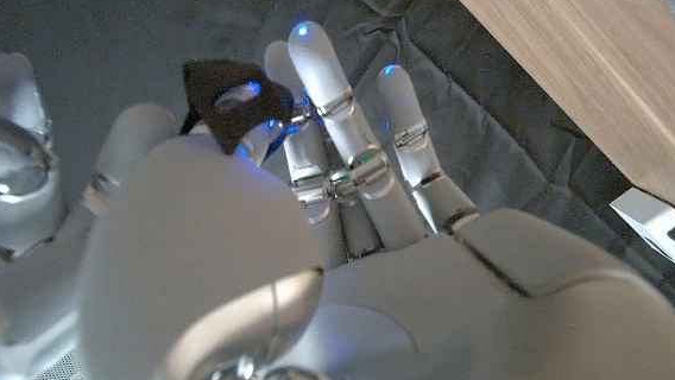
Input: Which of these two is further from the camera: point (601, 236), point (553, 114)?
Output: point (601, 236)
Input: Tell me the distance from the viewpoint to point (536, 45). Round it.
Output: ~33 centimeters
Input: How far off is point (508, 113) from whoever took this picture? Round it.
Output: ~47 centimeters
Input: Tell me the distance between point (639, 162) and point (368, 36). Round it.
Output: ~43 centimeters
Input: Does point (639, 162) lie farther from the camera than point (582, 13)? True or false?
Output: true
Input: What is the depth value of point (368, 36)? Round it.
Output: ~45 centimeters
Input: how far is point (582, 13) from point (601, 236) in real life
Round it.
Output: ~50 centimeters
